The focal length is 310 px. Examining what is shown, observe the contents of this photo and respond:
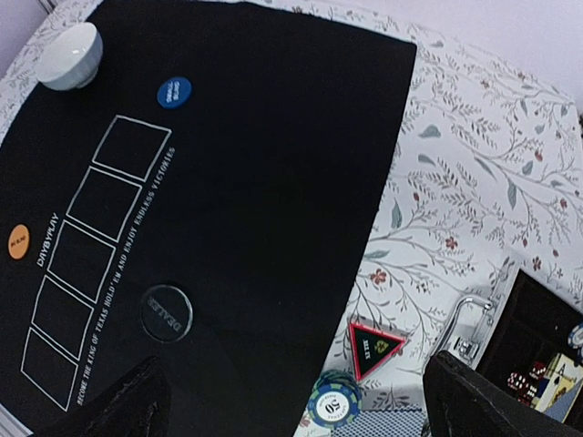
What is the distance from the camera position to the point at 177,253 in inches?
12.11

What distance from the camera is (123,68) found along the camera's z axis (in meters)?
0.381

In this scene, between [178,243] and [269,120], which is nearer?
[178,243]

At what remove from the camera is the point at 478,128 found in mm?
338

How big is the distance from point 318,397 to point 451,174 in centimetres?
27.2

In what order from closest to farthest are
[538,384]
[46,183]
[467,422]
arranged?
[467,422] → [538,384] → [46,183]

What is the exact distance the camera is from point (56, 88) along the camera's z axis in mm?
336

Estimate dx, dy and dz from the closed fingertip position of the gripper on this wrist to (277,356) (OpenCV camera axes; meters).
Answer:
(-0.016, 0.082, 0.185)

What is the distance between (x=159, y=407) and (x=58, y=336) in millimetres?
320

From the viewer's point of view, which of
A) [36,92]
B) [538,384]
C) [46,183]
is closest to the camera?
[538,384]

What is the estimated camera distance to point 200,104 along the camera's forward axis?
13.97 inches

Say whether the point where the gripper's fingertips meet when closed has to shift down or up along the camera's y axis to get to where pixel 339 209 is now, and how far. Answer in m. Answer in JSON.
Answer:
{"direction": "up", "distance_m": 0.059}

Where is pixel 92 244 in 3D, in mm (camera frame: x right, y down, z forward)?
(-236, 33, 313)

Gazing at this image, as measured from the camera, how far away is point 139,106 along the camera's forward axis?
0.359 meters

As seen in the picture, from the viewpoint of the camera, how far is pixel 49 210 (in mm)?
326

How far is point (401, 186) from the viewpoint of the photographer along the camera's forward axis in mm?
320

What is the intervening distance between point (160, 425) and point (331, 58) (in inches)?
16.10

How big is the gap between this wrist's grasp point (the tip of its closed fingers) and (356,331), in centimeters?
20.4

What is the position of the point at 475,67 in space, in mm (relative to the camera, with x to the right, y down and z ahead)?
(269, -218, 365)

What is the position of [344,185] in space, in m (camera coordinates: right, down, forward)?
(0.054, -0.033, 0.321)

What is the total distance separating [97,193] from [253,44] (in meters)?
0.284

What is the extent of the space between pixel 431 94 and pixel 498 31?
170mm

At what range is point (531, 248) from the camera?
0.970ft

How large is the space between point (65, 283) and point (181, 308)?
0.166 meters

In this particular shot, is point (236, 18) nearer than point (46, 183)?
No

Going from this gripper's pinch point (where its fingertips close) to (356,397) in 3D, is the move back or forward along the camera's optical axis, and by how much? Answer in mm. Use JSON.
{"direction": "forward", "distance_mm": 120}

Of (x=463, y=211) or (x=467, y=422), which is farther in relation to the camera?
(x=463, y=211)
